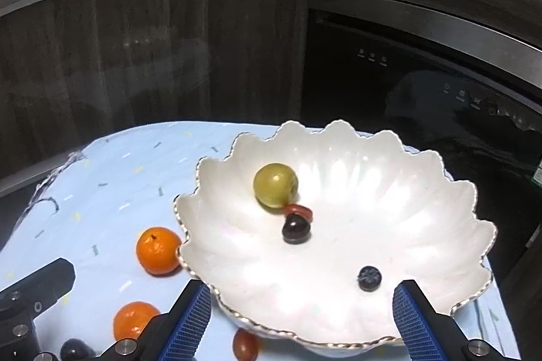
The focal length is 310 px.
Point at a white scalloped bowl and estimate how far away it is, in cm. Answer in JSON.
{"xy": [399, 214], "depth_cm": 33.8}
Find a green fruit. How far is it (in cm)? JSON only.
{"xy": [275, 185], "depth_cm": 31.9}
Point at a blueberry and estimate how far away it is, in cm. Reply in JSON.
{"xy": [368, 278], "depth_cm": 26.2}
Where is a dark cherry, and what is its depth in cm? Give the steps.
Position in the image: (295, 229)
Opposite edges: (296, 213), (296, 244)
Apparent size = 244 - 213 = 31 px
Actual size ≈ 3.1 cm
Distance = focal length × actual size / apparent size = 310 × 3.1 / 31 = 31.0 cm
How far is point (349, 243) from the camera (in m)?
0.312
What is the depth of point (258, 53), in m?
0.653
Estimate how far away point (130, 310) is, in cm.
20.5
